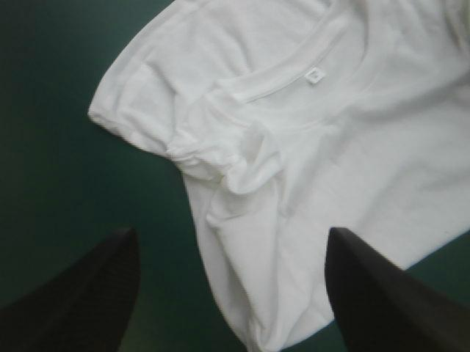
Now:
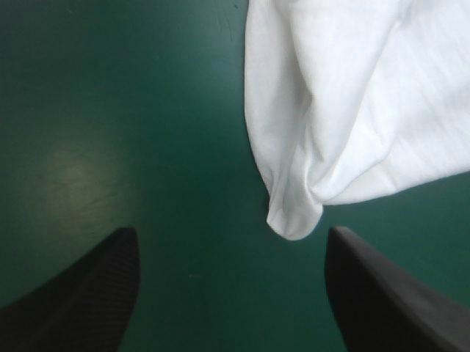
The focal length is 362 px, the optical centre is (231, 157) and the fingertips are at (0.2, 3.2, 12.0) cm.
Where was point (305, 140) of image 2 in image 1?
[251, 316]
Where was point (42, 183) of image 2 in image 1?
out of view
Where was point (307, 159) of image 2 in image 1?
[256, 328]
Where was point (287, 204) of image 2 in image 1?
out of view
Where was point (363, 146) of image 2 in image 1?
[292, 302]
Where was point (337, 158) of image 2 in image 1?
[275, 321]
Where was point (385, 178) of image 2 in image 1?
[318, 315]
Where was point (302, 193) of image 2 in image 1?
[260, 351]
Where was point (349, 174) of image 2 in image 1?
[287, 327]
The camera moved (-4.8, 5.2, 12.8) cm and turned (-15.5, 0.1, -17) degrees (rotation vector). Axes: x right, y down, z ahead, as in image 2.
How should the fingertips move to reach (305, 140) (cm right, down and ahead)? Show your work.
Match in image 1: (251, 316)
Lens distortion: small
Corrected for the turn = (251, 316) rotated by (15.5, -0.1, 17) degrees = (219, 209)
Shift in x = 219 - 305 = -86 px
Pixels from centre = 219 - 231 = -12 px
Depth = (focal length * move right - pixels from centre * move ahead) / shift = (362 * (-4.8) - (-12) * 12.8) / (-86) = (-1737.6 - (-153.6)) / (-86) = -1584 / (-86) = 18.4 cm
Right of the camera = (x - centre x) * depth / focal length = (305 - 231) * 18.4 / 362 = 3.8 cm
Down from the camera = (y - centre y) * depth / focal length = (140 - 157) * 18.4 / 362 = -0.9 cm
From the fingertips = (right, down, depth) - fingertips = (3.8, -0.9, 18.4) - (0.2, 3.2, 12.0) = (3.6, -4.1, 6.4) cm
Between the fingers? no
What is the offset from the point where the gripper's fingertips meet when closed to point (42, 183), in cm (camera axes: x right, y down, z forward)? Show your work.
Match in image 1: out of view, so can't triangulate
Depth by eye: about 22.2 cm
Right of the camera: about -11.4 cm
Down from the camera: about 1.6 cm
From the fingertips = (right, down, depth) - fingertips = (-11.4, 1.6, 22.2) - (0.2, 3.2, 12.0) = (-11.6, -1.6, 10.2) cm
Between the fingers? no
